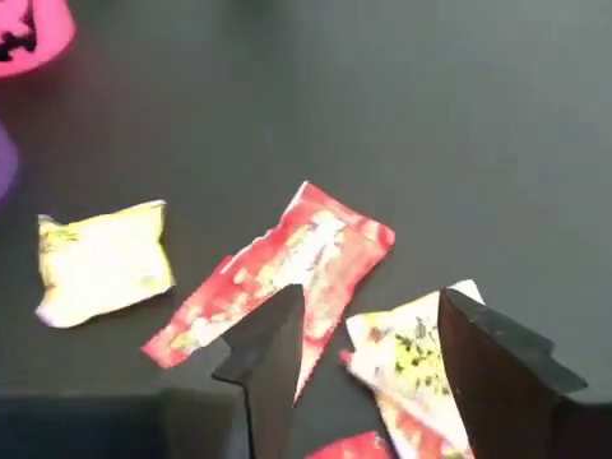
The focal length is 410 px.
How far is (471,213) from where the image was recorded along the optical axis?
0.256 m

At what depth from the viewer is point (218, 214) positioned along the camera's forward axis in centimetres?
27.7

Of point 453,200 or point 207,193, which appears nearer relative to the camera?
point 453,200

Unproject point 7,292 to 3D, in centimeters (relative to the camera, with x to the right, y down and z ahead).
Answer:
(-18.0, 3.8, 26.4)

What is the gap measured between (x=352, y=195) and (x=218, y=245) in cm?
9.2

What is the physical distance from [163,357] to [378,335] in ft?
0.373

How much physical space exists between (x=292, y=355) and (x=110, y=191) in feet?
0.832

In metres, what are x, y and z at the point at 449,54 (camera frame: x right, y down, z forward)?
(0.123, -0.150, 0.344)

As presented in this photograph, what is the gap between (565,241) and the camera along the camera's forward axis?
238 millimetres

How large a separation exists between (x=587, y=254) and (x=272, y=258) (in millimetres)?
187

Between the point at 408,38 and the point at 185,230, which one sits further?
the point at 408,38

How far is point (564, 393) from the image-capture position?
5.4 centimetres

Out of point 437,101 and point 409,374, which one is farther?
point 437,101

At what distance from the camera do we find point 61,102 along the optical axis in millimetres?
359

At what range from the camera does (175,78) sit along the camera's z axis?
36.2 cm

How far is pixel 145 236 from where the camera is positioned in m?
0.258

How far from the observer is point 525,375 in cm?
6.2

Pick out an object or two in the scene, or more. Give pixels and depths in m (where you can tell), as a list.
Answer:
- long red packet (272, 287)
- yellow packet (102, 260): 0.252 m
